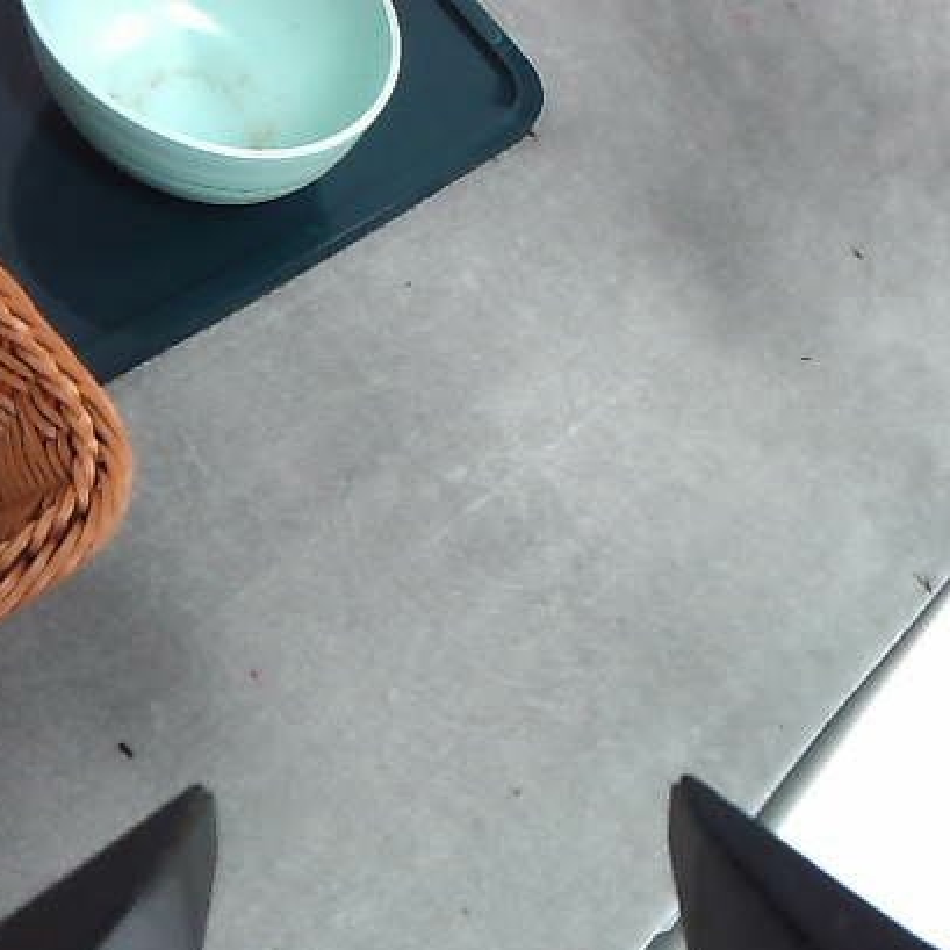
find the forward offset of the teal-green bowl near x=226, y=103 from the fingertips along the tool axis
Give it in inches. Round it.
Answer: Approx. 13 inches.
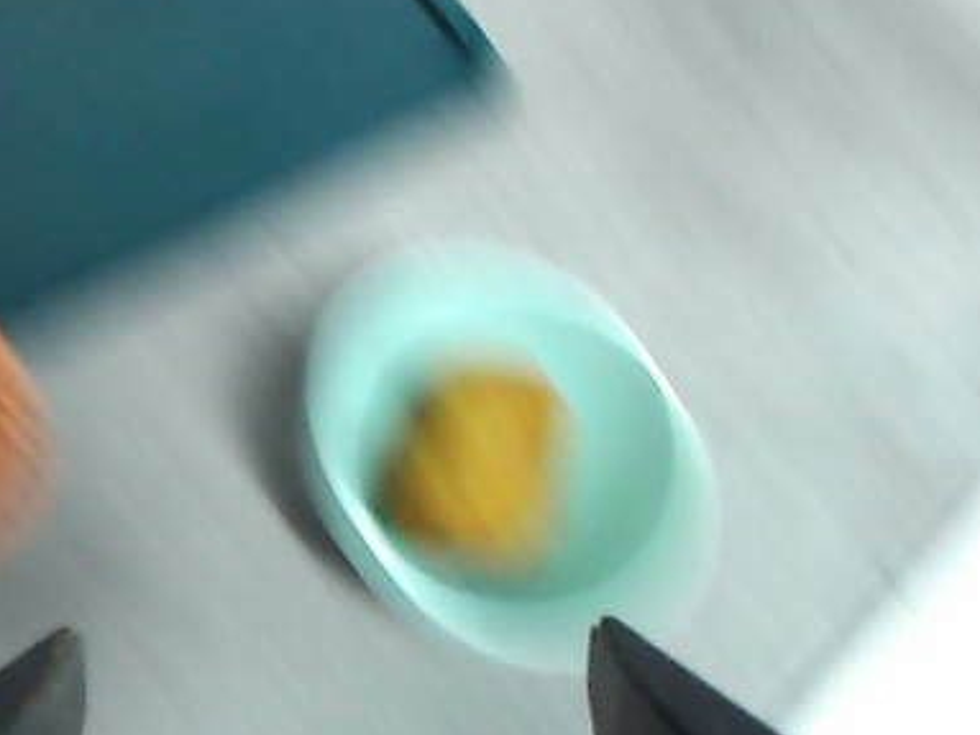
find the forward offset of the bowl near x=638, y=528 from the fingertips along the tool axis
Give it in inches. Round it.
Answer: Approx. 8 inches.
